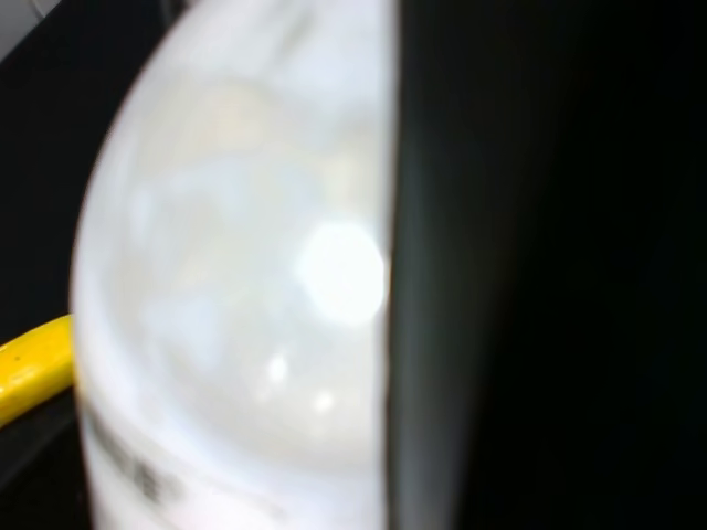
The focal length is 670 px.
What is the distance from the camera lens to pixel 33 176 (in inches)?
16.98

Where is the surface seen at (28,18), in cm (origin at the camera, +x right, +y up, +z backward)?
(-23.5, 17.6, -49.1)

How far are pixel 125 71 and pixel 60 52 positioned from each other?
0.187ft

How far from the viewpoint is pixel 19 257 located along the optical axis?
1.319 ft

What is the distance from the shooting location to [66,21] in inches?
19.37

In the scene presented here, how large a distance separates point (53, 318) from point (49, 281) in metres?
0.027

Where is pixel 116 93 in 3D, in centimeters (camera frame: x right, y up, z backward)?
(-15.8, 11.3, -45.4)

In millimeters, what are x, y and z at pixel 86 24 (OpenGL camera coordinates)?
(-191, 171, -489)

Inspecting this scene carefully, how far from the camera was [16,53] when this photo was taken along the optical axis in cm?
48.3

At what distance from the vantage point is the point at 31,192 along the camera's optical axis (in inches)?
16.75

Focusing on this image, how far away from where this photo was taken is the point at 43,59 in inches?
18.84

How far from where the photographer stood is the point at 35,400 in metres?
0.336

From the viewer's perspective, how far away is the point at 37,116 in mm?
455

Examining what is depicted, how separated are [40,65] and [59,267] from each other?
0.171m

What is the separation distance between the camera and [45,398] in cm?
33.9
